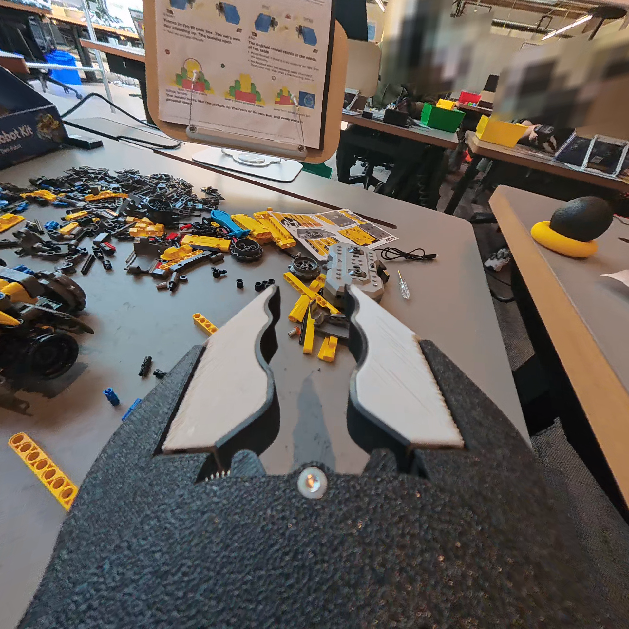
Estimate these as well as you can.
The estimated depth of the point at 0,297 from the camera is 15 cm.
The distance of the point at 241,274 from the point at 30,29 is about 410 cm.
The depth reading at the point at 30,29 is 238 cm.
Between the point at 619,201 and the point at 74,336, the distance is 212 cm.
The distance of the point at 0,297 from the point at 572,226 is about 50 cm.
